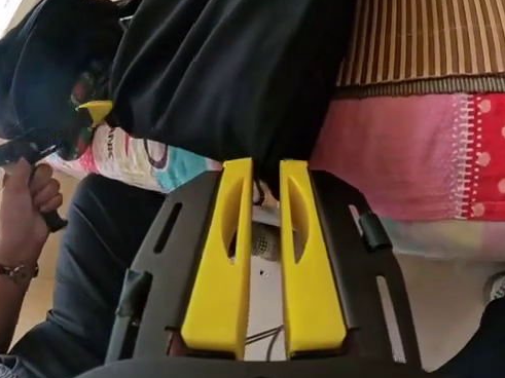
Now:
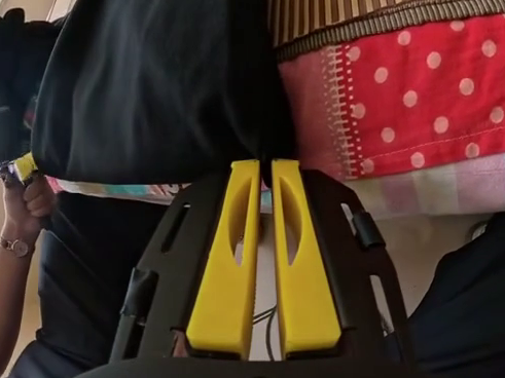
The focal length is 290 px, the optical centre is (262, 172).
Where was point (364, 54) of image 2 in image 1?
[495, 109]
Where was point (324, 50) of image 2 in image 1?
[454, 96]
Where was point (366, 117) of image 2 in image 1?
[489, 166]
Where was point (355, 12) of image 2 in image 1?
[488, 68]
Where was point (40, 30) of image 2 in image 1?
[102, 7]
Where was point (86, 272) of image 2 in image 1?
[116, 264]
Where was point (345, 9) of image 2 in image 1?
[478, 63]
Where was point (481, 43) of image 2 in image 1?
out of view
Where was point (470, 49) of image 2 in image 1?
out of view
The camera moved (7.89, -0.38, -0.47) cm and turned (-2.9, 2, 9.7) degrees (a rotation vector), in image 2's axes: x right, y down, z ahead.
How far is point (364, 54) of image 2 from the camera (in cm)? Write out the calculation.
Same point in image 1: (495, 109)
Lens distortion: too large to triangulate
Estimated depth ≈ 16.5 cm
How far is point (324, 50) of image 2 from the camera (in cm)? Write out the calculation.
Same point in image 1: (454, 96)
Lens distortion: too large to triangulate
Estimated depth ≈ 18.1 cm
